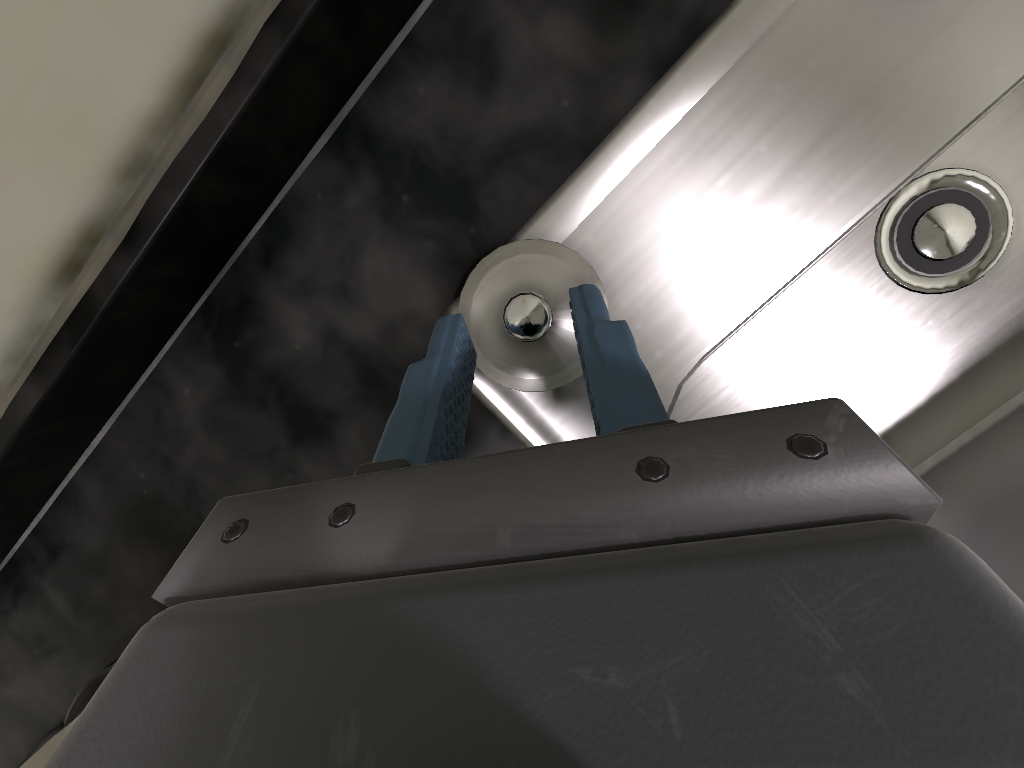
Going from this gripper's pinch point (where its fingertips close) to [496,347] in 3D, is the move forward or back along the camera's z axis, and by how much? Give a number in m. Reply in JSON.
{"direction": "forward", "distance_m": 0.028}

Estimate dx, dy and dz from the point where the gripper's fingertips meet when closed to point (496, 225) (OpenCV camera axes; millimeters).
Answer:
(-10, -49, 31)

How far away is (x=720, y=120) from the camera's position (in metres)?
0.161

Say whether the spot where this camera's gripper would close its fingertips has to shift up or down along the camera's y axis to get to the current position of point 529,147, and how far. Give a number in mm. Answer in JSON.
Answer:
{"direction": "up", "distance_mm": 80}

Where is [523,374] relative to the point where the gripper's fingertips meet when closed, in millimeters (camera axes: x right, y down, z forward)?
(2, 19, 29)

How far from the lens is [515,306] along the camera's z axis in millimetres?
156

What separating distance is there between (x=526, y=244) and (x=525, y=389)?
2.50 inches

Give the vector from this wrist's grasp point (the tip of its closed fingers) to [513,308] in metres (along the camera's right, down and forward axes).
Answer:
(-0.002, -0.007, 0.006)

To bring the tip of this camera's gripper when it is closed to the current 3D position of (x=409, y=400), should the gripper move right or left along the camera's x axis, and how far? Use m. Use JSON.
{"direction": "left", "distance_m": 0.031}

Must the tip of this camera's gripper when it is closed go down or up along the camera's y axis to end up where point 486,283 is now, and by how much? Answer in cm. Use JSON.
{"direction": "up", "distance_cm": 2.1}

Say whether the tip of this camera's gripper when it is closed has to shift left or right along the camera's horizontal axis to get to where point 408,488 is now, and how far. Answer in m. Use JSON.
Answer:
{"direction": "left", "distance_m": 0.021}

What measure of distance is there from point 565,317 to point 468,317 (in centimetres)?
4.3

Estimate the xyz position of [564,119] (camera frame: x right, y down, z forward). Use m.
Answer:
(0.022, -0.113, 0.171)

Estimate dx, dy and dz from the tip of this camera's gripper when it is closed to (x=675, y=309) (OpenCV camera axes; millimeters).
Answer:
(68, -10, 23)

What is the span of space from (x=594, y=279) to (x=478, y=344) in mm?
58

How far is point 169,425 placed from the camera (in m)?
0.221

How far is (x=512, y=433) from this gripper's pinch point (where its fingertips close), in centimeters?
6.4

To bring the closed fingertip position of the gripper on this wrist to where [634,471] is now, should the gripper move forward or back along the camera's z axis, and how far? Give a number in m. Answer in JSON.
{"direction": "back", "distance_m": 0.092}

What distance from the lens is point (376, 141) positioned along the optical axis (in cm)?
18.3

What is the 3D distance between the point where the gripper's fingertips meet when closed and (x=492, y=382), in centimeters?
4.5
